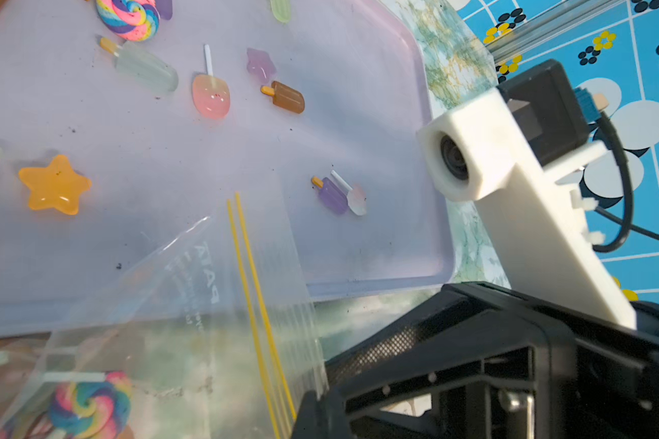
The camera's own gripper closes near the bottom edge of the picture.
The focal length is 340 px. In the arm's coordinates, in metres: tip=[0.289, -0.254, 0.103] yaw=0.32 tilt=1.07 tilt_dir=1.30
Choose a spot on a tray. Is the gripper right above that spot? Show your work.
Tray: pixel (21, 79)
Where the gripper would land: (177, 388)
Error right in the picture ≈ -0.081 m
Error up in the picture ≈ 0.110 m
Picture right, in the arm's axes = (cos(yaw), sin(yaw)) = (cos(0.32), sin(0.32)) = (0.949, 0.315)
Picture up, in the arm's axes = (-sin(yaw), cos(yaw)) = (-0.315, 0.949)
Move = error right × picture right + error up × picture up = -0.081 × (0.949, 0.315) + 0.110 × (-0.315, 0.949) = (-0.112, 0.079) m
Goal = tip + move = (0.289, -0.254) + (-0.112, 0.079) = (0.177, -0.175) m
Distance to move = √((-0.112)² + 0.079²) = 0.137 m
Lined up (within 0.02 m)? 0.137 ≥ 0.02, so no
